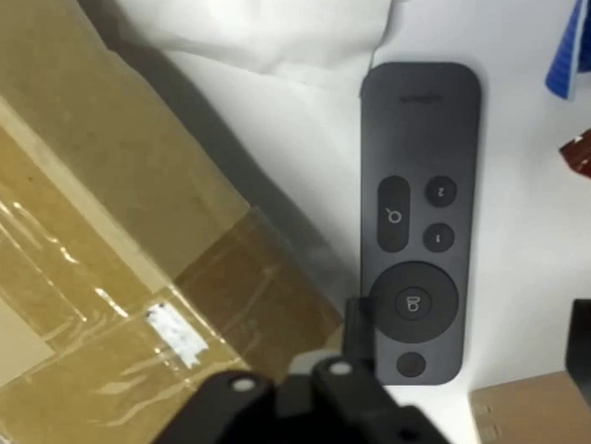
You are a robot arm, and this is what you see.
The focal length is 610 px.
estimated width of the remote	4.6 cm
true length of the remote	13.9 cm
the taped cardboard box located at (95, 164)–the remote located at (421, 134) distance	12.0 cm
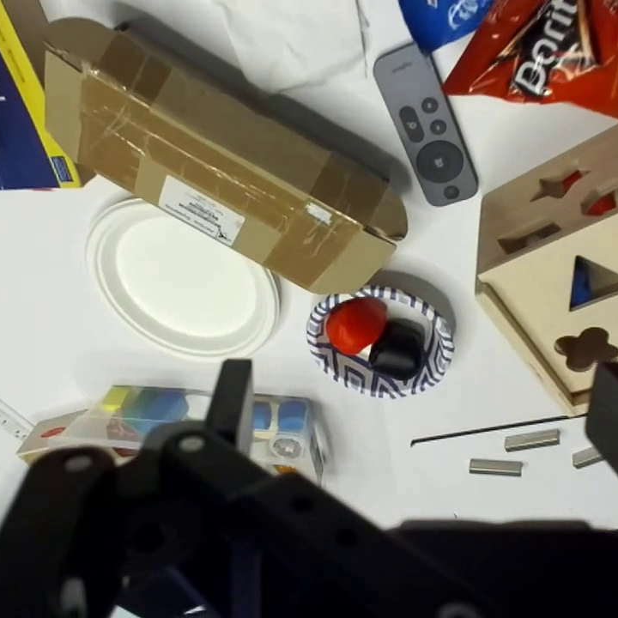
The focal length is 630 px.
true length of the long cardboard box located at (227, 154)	30.3 cm
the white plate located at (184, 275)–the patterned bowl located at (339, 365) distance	19.6 cm
